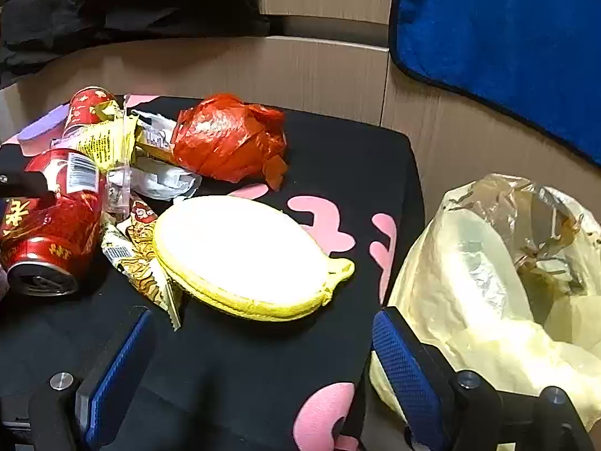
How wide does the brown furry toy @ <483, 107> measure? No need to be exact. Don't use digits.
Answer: No brown furry toy visible.
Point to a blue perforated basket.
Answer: Not in the image.
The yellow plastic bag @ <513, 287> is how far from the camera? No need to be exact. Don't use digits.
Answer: Seventeen centimetres.
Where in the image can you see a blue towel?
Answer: <525, 33>
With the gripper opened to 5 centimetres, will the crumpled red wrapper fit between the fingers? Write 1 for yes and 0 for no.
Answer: 0
